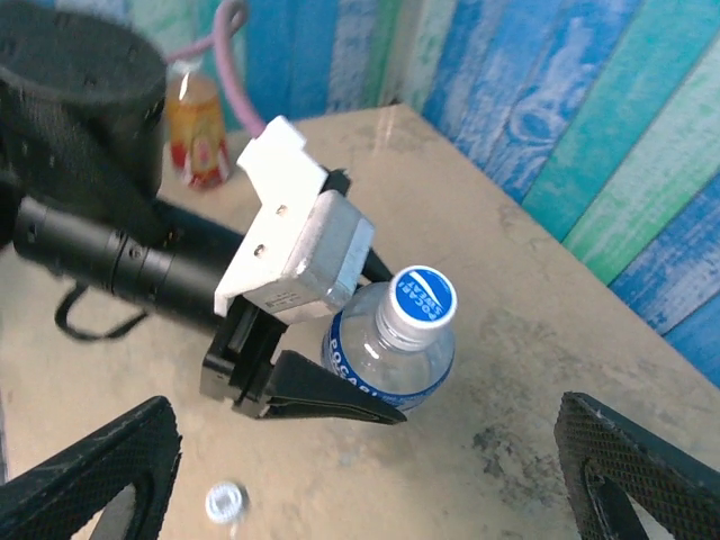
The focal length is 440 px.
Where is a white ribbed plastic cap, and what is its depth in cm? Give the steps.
Location: (419, 306)
Endpoints: (400, 348), (435, 270)
Apparent size = sqrt((435 - 400)^2 + (348 - 270)^2) = 85 px
True size: about 3.7 cm
Distance = focal length * true size / apparent size = 440 * 3.7 / 85 = 19.2 cm
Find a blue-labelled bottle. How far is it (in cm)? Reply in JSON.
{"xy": [388, 343], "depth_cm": 19.7}
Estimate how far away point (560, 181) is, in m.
0.664
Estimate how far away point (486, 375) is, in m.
0.497
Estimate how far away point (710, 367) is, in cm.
55.5
